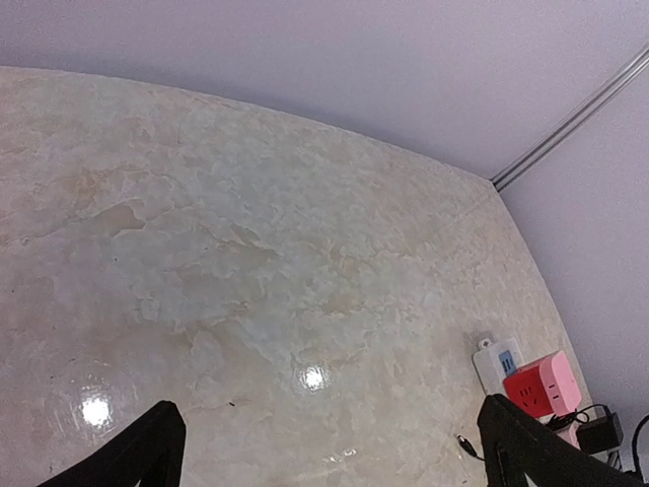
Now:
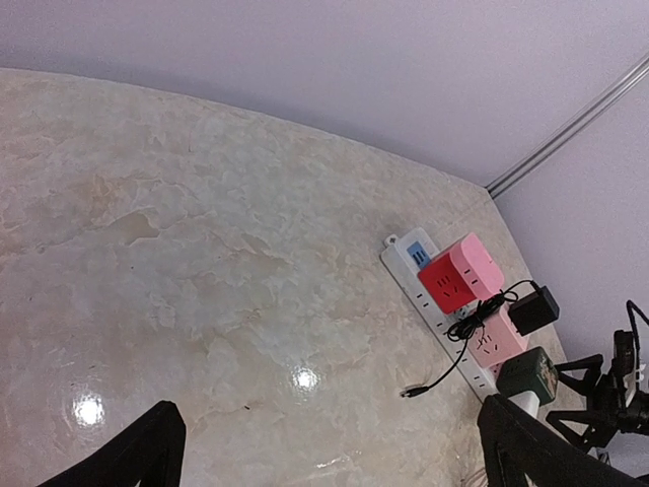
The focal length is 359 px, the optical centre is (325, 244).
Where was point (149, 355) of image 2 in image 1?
[130, 348]
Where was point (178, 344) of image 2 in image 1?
[161, 337]
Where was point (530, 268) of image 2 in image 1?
[537, 262]
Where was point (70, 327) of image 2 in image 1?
[51, 319]
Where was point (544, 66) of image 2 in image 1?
[546, 53]
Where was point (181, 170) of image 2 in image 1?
[169, 162]
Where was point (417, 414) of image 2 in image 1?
[416, 412]
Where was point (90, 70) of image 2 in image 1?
[81, 65]
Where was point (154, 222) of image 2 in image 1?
[140, 214]
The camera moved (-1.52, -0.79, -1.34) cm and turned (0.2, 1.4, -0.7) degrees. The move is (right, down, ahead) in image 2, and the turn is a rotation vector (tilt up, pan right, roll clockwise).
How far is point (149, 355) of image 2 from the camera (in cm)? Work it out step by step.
In image 1: (130, 348)
Lens distortion: too large to triangulate
Estimated depth: about 21.9 cm
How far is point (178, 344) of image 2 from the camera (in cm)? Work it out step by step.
In image 1: (161, 337)
Lens distortion: too large to triangulate
Estimated depth: about 23.6 cm
